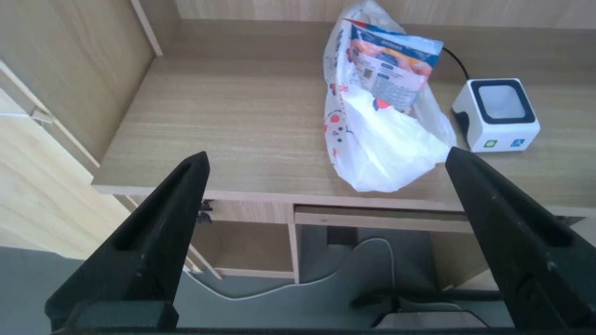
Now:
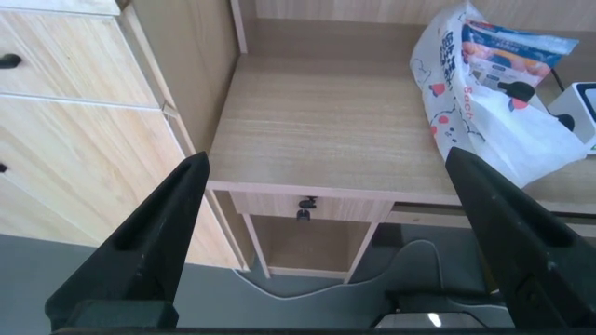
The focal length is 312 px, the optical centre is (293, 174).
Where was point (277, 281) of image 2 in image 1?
[228, 282]
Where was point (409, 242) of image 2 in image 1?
[363, 241]
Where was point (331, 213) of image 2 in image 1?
[237, 215]
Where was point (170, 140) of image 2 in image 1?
[55, 145]
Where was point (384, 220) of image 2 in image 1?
[293, 221]
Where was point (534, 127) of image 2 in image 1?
[396, 126]
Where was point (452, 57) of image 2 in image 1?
[337, 55]
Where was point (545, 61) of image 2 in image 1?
[425, 60]
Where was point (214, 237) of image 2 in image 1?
hidden
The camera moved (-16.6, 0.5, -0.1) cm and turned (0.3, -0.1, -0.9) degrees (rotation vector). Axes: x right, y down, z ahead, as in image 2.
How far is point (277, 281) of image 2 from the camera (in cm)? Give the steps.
In image 1: (228, 282)
Lens distortion: small
Without the rotation = (228, 282) rotated by (-0.3, 0.1, 0.9) degrees = (227, 283)
Shift in x = 227 - 277 = -50 px
Pixels from centre = 227 - 293 = -66 px
Depth = (focal length × move right - pixels from centre × move ahead) / shift = (312 × (-16.6) - (-66) × (-0.1)) / (-50) = (-5179.2 - 6.6) / (-50) = -5185.8 / (-50) = 103.7 cm
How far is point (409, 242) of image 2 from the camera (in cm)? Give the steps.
In image 1: (363, 241)
Lens distortion: small
Without the rotation = (363, 241) rotated by (-0.3, 0.1, 0.9) degrees = (363, 244)
Shift in x = 363 - 409 = -46 px
Pixels from centre = 363 - 293 = 70 px
Depth = (focal length × move right - pixels from centre × move ahead) / shift = (312 × (-16.6) - 70 × (-0.1)) / (-46) = (-5179.2 - (-7)) / (-46) = -5172.2 / (-46) = 112.4 cm
